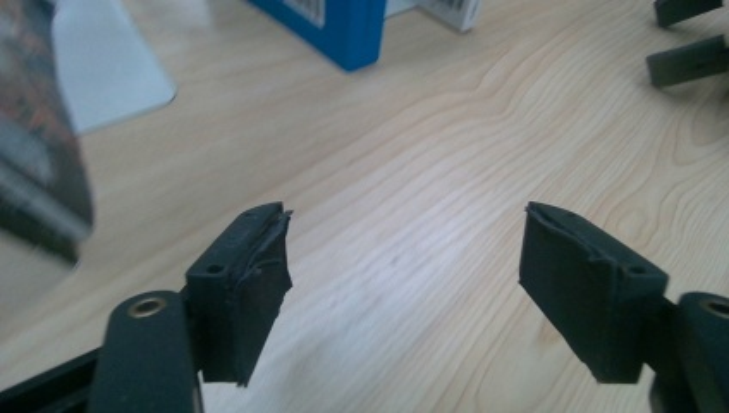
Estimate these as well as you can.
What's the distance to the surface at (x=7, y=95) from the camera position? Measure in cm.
15.5 cm

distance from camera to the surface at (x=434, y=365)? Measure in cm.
14.5 cm

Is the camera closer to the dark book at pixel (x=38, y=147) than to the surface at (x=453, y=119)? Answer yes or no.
yes

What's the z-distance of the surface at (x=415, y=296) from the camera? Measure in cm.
16.0 cm

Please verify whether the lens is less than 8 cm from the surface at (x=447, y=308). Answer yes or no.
no

